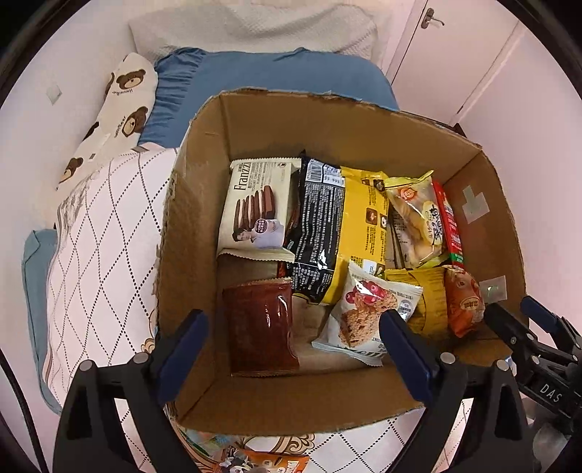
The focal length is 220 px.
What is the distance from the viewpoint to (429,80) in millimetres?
1133

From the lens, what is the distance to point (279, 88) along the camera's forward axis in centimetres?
81.4

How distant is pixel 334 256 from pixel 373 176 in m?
0.12

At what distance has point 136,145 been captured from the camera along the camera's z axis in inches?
27.39

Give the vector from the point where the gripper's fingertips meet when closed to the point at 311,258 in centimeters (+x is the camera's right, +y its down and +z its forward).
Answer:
(1.6, -2.6, 6.6)

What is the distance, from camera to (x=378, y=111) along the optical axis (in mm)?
179

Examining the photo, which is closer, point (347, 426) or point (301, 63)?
point (347, 426)

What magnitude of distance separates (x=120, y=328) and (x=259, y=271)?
19.5 cm

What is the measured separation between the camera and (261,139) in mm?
216

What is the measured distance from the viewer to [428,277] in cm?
20.7

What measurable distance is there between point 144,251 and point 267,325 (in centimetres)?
16.6

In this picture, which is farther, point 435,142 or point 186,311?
point 435,142

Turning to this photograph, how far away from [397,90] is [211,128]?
1848 millimetres

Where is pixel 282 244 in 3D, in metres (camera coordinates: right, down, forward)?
(-0.009, -0.003, 0.194)

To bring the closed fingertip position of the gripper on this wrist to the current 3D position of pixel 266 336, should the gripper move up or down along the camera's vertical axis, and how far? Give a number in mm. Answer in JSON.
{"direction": "down", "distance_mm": 43}

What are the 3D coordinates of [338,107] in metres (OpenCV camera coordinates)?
(0.043, -0.133, 0.178)

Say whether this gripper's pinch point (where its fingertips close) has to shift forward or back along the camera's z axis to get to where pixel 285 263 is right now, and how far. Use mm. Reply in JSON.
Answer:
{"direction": "forward", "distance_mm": 77}

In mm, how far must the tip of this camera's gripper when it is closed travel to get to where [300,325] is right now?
90

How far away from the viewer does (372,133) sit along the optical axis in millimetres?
207

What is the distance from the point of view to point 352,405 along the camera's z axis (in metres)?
0.12

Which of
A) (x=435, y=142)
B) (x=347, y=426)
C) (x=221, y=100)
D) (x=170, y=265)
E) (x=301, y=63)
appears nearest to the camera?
(x=347, y=426)

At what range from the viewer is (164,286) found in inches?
4.46

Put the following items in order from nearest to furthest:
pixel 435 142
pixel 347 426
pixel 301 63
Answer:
pixel 347 426
pixel 435 142
pixel 301 63

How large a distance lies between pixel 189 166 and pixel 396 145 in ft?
0.72

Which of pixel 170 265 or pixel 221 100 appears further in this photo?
pixel 221 100

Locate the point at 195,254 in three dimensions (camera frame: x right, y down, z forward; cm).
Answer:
(-7.5, 0.6, 16.2)

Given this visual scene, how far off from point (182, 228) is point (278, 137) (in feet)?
0.46
